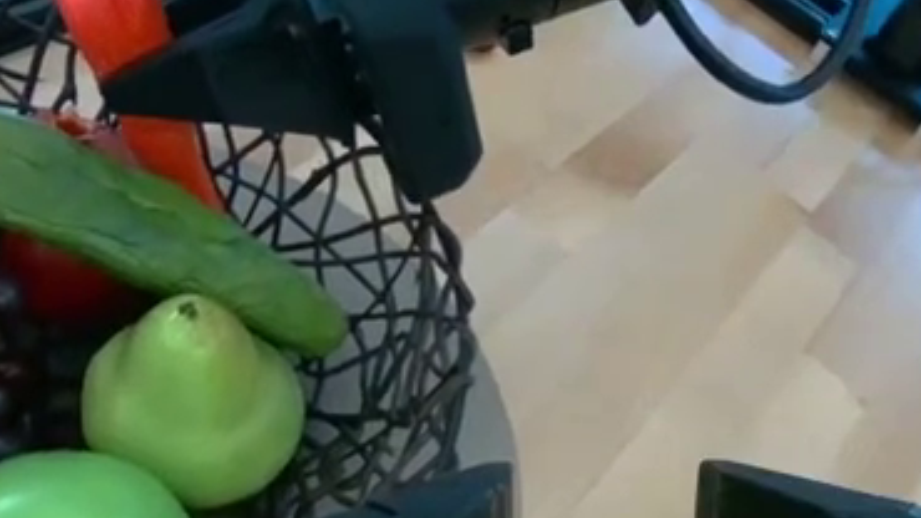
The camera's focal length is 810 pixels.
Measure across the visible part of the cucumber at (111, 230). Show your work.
Real size ≈ 3.4 cm
Opposite edges: (97, 266), (135, 171)
Size in pixels = √((135 - 97)² + (266 - 171)²) = 102 px
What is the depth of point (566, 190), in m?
0.504
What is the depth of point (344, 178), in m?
0.453
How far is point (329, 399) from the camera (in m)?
0.359
